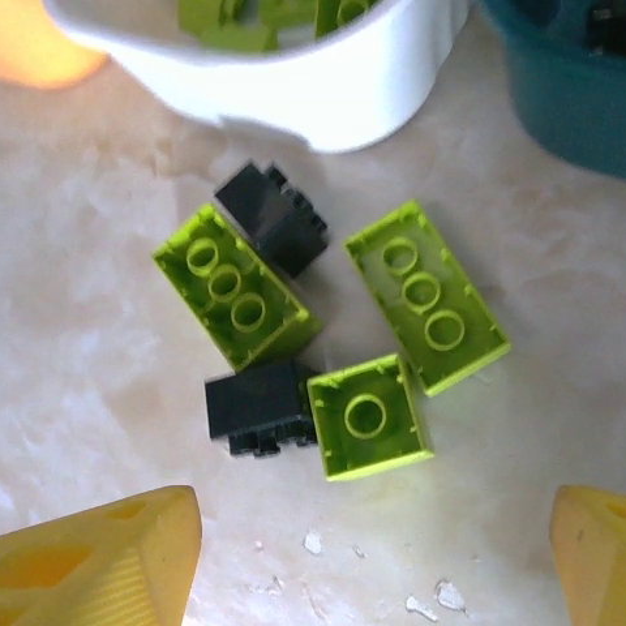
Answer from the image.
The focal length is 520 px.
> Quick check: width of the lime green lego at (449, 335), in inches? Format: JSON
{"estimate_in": 1.2}
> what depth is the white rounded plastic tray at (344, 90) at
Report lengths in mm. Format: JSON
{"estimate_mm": 168}
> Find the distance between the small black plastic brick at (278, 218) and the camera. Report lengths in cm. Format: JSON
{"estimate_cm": 17.6}
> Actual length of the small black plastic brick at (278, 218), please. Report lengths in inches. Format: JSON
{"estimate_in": 1.6}
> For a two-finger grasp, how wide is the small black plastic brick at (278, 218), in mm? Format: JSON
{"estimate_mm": 24}
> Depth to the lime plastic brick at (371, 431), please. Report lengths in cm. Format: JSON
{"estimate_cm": 16.0}
